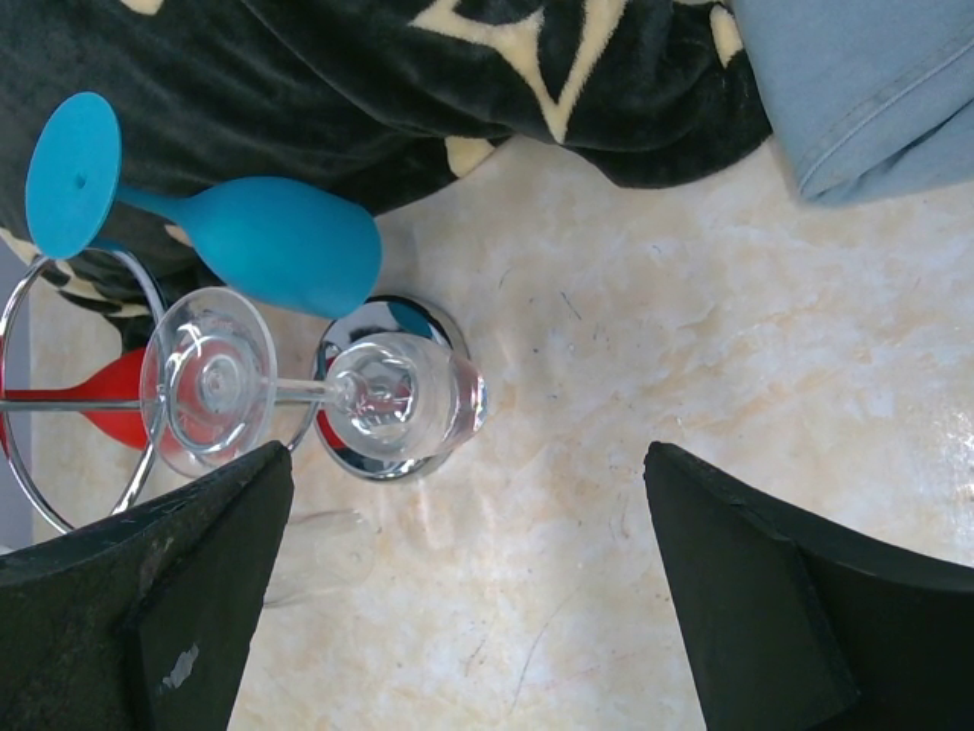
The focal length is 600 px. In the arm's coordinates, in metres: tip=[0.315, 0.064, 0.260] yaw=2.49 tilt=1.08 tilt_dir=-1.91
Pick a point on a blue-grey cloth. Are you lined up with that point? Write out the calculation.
Blue-grey cloth: pixel (868, 84)
Where the gripper would land if it went straight down: (676, 447)
Offset right in the picture ≈ 0.109 m
Offset up in the picture ≈ 0.177 m
Picture right, in the arm's axes = (cos(yaw), sin(yaw)) = (cos(2.49), sin(2.49)) = (-0.795, 0.606)
Picture up, in the arm's axes = (-sin(yaw), cos(yaw)) = (-0.606, -0.795)
Move = offset right * picture right + offset up * picture up = 0.109 * (-0.795, 0.606) + 0.177 * (-0.606, -0.795) = (-0.194, -0.075) m
New position = tip + move = (0.315, 0.064) + (-0.194, -0.075) = (0.121, -0.011) m
Distance to move = sqrt((-0.194)^2 + (-0.075)^2) = 0.208 m
Lined up (within 0.02 m)? 0.208 >= 0.02, so no
